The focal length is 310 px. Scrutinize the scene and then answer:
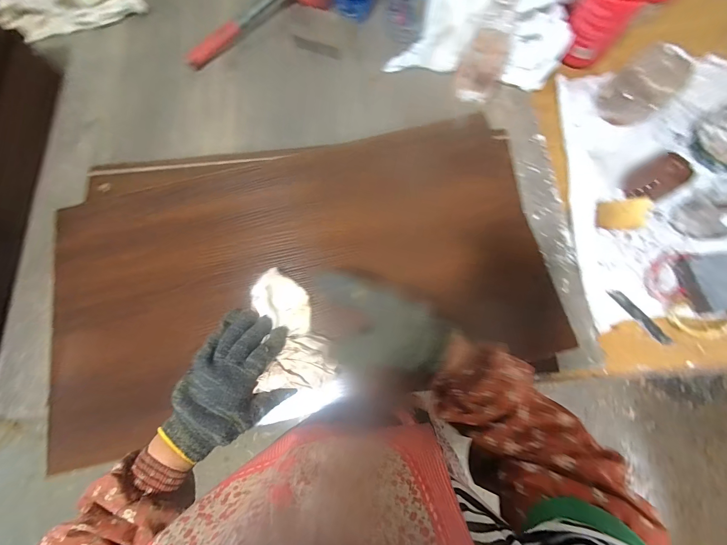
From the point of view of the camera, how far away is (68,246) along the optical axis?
18.32 inches

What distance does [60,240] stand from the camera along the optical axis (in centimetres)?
46.7

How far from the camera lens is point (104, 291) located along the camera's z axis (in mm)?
446

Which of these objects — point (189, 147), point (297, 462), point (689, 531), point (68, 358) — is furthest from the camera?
point (689, 531)

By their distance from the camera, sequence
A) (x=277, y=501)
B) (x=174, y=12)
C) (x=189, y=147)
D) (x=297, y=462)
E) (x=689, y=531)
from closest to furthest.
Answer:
(x=277, y=501) → (x=297, y=462) → (x=189, y=147) → (x=174, y=12) → (x=689, y=531)

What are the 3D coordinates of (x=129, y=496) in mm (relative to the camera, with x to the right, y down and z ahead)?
(-224, 215, 292)

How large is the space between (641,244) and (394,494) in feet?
1.61

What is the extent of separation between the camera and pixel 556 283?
17.10 inches

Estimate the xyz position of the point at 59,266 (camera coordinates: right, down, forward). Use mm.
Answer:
(-457, -9, 459)

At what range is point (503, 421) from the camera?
283 mm

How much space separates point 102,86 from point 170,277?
398mm

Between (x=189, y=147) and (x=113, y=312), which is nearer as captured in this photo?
(x=113, y=312)

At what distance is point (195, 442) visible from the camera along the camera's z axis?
1.065 feet

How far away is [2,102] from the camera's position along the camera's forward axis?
0.47 m

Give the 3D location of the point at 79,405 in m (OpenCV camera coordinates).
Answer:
(-0.383, 0.180, 0.412)

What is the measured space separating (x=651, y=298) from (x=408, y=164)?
1.299 ft

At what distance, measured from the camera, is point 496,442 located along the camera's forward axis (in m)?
0.28

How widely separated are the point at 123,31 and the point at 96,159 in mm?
258

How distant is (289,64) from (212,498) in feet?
1.98

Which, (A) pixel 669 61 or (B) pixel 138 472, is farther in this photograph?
(A) pixel 669 61

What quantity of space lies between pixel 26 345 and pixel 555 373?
0.79m

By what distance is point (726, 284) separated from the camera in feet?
1.34

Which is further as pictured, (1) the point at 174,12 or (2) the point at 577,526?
(1) the point at 174,12
